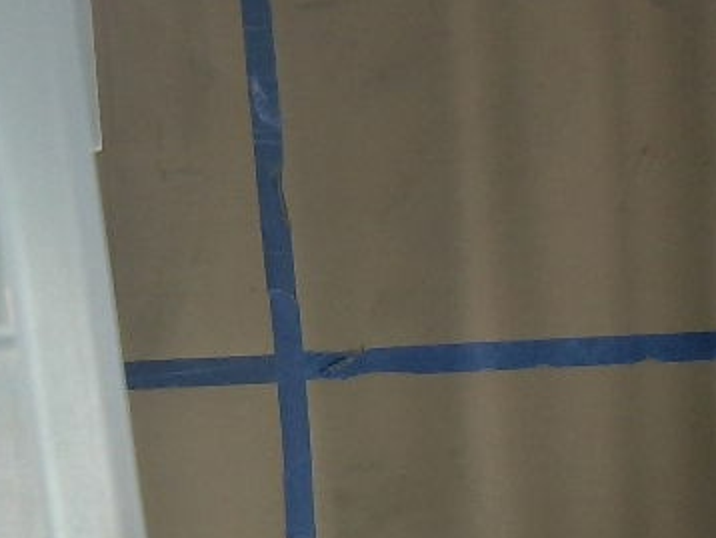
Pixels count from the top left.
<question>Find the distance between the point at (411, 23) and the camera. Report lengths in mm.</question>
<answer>approx. 306 mm</answer>
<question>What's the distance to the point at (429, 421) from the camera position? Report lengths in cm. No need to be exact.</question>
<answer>approx. 32 cm</answer>
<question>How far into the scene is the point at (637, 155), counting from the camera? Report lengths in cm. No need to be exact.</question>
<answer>approx. 30 cm</answer>
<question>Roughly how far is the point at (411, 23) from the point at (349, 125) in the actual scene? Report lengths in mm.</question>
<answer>approx. 39 mm</answer>
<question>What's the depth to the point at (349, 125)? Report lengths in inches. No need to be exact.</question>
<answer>approx. 12 in</answer>
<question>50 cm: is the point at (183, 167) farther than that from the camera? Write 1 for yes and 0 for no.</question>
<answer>0</answer>
